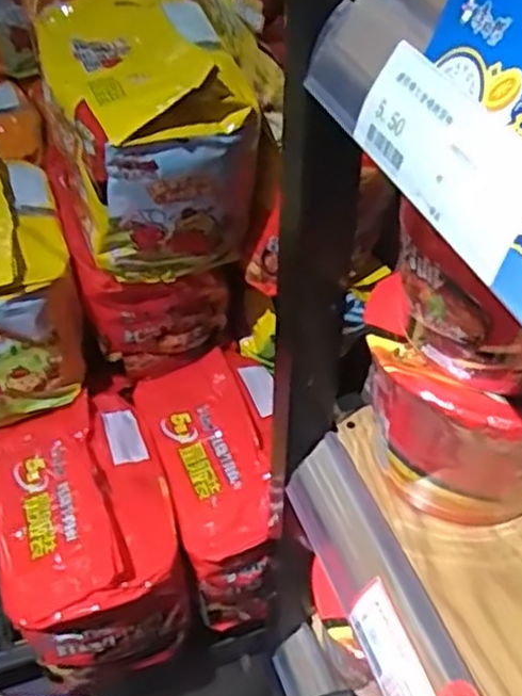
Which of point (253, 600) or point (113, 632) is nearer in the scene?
point (113, 632)

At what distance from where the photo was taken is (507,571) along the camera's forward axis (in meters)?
0.418

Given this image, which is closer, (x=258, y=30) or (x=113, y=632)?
(x=258, y=30)

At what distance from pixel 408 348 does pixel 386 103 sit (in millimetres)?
158

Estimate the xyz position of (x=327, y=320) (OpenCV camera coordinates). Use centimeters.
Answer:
(3.7, -1.5, 42.4)

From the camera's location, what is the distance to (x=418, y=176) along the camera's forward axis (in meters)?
0.250

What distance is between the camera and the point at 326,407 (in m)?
0.466

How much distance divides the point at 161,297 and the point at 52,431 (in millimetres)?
150

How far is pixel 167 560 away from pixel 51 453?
147mm

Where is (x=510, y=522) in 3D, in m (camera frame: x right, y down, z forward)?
(0.143, 0.100, 0.440)

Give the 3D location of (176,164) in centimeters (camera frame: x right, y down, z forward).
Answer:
(-5.9, -12.7, 53.0)

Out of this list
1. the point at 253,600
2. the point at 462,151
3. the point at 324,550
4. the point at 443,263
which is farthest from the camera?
the point at 253,600

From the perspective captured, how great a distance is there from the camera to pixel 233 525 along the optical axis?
60.0 cm

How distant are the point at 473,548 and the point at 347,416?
112 mm

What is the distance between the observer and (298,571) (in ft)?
2.116

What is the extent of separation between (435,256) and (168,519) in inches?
13.63

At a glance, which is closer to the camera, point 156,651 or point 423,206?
point 423,206

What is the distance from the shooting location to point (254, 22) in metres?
0.514

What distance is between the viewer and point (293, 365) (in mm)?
453

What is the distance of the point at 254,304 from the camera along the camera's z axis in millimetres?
764

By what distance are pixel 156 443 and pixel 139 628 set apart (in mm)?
148

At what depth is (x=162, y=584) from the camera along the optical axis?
581mm

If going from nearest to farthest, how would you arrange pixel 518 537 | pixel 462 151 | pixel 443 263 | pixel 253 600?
1. pixel 462 151
2. pixel 443 263
3. pixel 518 537
4. pixel 253 600
